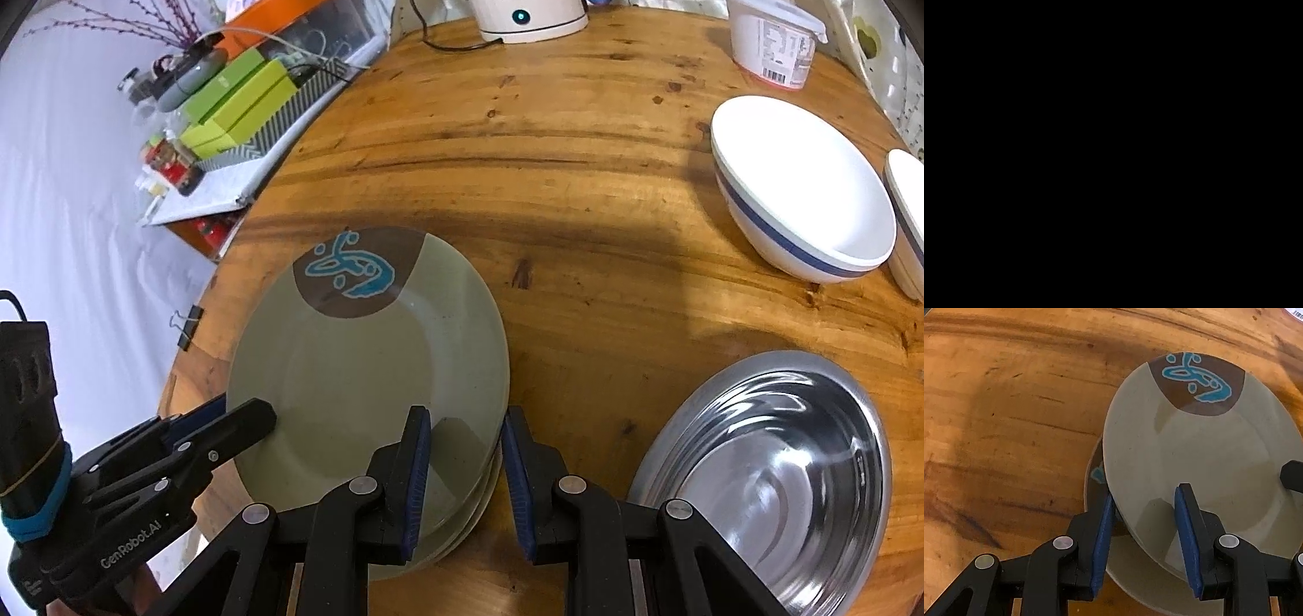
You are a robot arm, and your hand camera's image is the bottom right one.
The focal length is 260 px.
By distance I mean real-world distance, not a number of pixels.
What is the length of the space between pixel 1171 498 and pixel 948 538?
13.5cm

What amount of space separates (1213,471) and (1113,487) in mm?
64

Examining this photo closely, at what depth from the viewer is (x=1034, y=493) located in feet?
0.520

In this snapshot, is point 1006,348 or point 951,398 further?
point 1006,348

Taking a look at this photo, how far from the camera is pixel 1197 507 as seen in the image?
0.327ft

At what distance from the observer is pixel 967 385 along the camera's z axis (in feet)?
0.580

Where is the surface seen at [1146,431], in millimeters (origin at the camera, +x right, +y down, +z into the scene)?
(18, -16, 139)

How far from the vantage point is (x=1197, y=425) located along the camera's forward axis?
0.153m

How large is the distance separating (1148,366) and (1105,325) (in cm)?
11.3

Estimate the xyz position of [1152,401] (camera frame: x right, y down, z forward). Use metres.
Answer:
(0.022, -0.034, 0.146)

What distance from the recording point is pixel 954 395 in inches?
6.76

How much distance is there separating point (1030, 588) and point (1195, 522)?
60 millimetres

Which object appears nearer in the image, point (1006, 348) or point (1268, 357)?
point (1006, 348)

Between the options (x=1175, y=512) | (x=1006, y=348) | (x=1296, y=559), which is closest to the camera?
(x=1296, y=559)

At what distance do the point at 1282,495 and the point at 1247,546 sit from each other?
0.098 m

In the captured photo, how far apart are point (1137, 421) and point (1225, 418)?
6.5cm

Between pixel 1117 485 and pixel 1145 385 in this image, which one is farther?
pixel 1145 385

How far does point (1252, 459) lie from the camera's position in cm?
15.4

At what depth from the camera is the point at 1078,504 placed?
6.35 inches

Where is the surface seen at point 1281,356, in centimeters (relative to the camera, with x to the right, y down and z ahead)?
(22.4, -13.6, 27.8)

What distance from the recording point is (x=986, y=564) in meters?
0.073

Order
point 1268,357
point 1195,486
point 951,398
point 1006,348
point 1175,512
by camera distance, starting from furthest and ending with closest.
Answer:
1. point 1268,357
2. point 1006,348
3. point 951,398
4. point 1195,486
5. point 1175,512

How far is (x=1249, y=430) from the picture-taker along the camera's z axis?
161 mm
